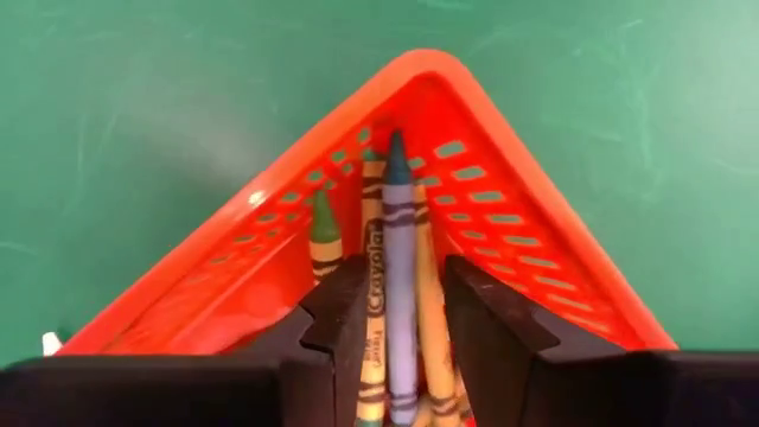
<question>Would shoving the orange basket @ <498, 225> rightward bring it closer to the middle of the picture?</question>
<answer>No</answer>
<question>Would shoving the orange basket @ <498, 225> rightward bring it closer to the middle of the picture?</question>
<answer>No</answer>
